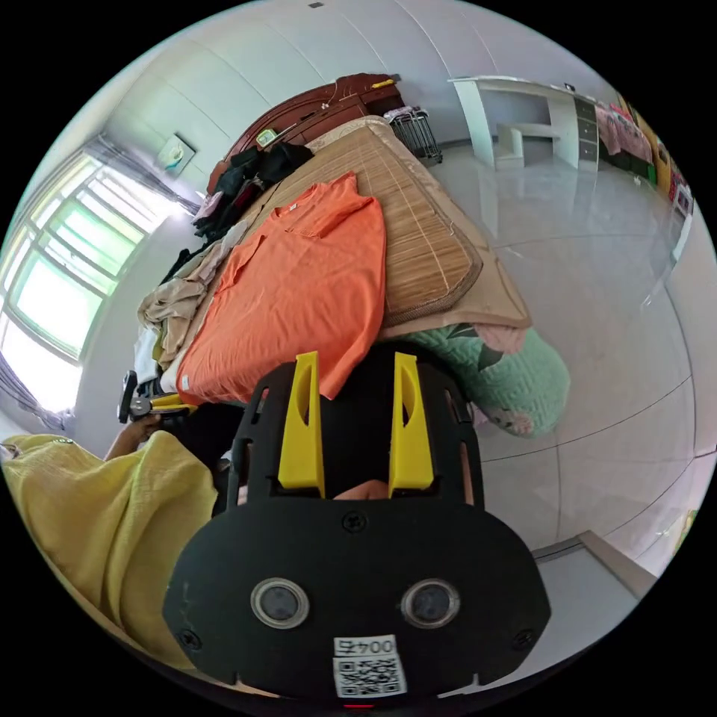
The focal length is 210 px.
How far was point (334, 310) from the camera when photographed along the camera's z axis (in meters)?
0.28

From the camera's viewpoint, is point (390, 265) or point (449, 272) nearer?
point (449, 272)

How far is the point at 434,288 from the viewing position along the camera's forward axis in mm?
221

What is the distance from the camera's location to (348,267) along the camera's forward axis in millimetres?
326

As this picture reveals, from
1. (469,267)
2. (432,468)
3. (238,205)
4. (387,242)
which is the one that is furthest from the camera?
(238,205)

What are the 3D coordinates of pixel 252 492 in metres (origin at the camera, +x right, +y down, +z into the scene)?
(-0.033, 0.041, 0.055)

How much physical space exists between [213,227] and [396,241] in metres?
1.68

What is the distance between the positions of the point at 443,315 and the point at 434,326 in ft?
0.05

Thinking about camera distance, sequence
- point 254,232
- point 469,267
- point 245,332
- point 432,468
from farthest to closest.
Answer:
point 254,232 > point 245,332 > point 469,267 > point 432,468

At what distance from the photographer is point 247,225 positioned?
890 millimetres

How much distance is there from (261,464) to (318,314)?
10.17 inches

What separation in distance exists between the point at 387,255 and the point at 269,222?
72.7 cm

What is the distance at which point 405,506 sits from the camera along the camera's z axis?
4.8 cm

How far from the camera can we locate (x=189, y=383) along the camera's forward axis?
47.1 centimetres

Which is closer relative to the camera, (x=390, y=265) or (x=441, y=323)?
(x=441, y=323)

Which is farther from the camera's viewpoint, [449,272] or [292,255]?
[292,255]

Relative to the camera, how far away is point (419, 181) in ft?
1.25

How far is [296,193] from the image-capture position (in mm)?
763

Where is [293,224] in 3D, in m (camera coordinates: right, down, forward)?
(-0.206, -0.452, 0.573)

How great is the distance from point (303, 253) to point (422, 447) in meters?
0.50

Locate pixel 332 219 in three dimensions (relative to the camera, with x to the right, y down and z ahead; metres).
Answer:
(-0.060, -0.350, 0.435)

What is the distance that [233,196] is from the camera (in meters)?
1.20

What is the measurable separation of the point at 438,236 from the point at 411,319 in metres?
0.15
